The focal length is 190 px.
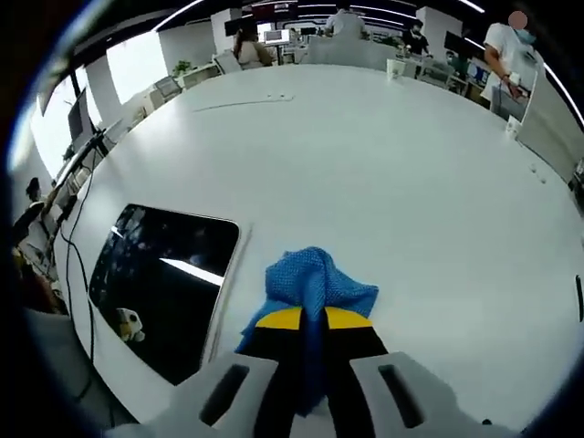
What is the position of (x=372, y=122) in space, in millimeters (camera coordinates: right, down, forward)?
(119, -168, 280)

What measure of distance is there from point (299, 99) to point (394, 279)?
0.398m

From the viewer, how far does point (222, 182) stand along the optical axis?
20.7 centimetres

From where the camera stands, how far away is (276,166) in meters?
0.216

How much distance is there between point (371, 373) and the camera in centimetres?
4.8

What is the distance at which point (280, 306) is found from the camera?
11.3 cm

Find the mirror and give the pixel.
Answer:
[160,283]

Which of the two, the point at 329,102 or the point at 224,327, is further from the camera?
the point at 329,102

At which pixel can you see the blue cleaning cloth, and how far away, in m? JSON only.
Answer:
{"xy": [315, 278], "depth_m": 0.113}

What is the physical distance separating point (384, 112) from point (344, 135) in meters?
0.148

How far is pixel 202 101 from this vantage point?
46.7 cm

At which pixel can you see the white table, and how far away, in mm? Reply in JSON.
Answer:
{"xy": [383, 164], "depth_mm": 210}

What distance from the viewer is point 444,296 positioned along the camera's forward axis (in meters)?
0.117

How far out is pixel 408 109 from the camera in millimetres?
330

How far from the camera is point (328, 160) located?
0.715 ft

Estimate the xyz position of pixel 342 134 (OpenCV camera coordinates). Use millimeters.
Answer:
(58, -126, 254)

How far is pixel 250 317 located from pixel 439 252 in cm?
16.7

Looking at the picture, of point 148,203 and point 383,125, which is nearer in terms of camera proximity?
point 148,203

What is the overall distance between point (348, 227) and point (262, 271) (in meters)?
0.080
